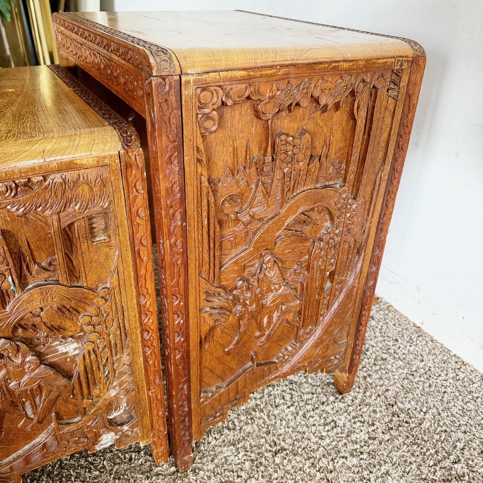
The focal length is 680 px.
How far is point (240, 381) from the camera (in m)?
1.062
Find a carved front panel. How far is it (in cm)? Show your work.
Location: (281, 224)
Edge pixels: (220, 419), (316, 76)
Size in the image = √((316 − 220)² + (419 − 76)²) = 356 px
True size ≈ 50.1 cm
Depth = focal length × true size / size in the image = 680 × 50.1 / 356 = 95.7 cm
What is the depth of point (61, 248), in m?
0.828
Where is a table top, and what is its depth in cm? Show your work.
Location: (242, 39)
Edge pixels: (57, 16), (422, 51)
Size in the image = √((422 − 57)² + (51 − 16)²) = 367 px
True size ≈ 48.6 cm
Depth = focal length × true size / size in the image = 680 × 48.6 / 367 = 90.0 cm
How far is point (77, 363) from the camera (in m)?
0.909
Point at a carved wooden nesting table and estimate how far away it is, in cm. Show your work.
Location: (257, 187)
Edge pixels: (240, 11), (274, 380)
Size in the image = √((274 − 240)² + (380 − 11)²) = 371 px
True size ≈ 51.0 cm
Depth = focal length × true size / size in the image = 680 × 51.0 / 371 = 93.5 cm
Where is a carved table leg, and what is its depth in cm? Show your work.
Location: (171, 253)
Edge pixels: (163, 79), (183, 470)
Size in the image = √((183 − 163)² + (470 − 79)²) = 392 px
True size ≈ 50.0 cm
Depth = focal length × true size / size in the image = 680 × 50.0 / 392 = 86.7 cm
